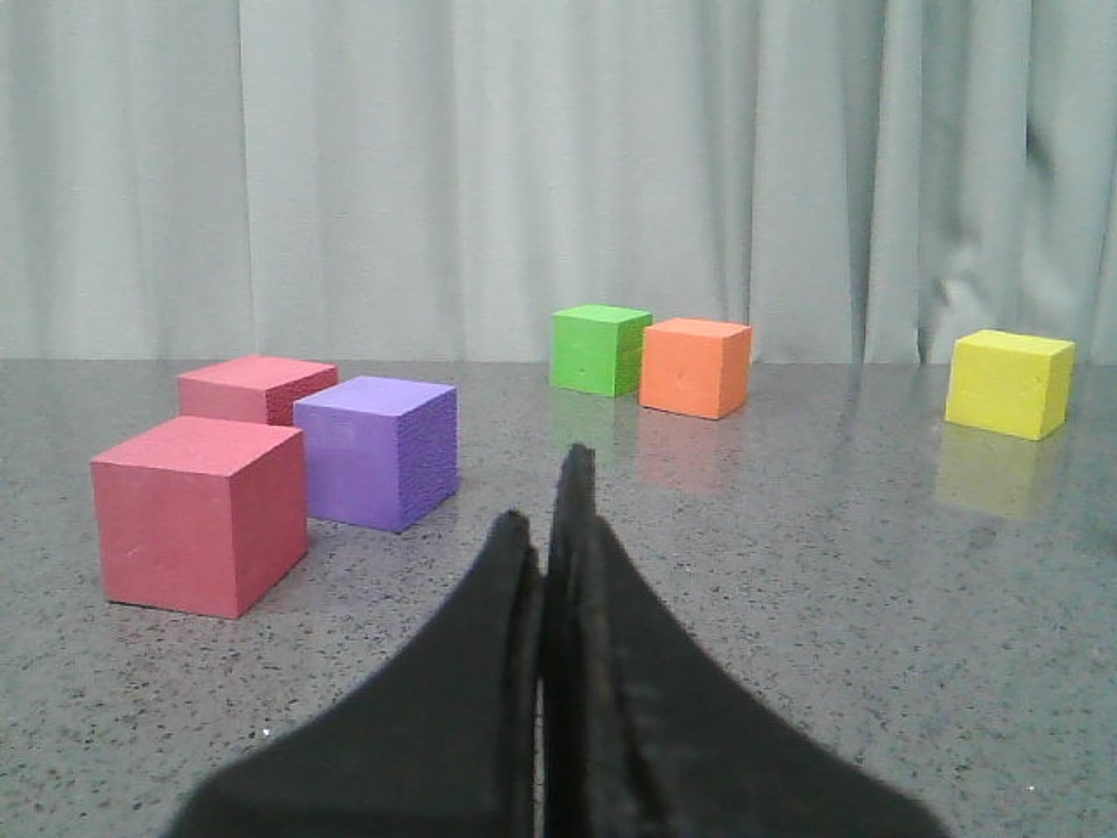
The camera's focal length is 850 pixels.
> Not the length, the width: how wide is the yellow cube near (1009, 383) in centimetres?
That'd be about 8.3 centimetres.
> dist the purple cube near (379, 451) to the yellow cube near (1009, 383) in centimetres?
It comes to 43.0 centimetres.
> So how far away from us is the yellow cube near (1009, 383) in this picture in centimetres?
58.5 centimetres, roughly.
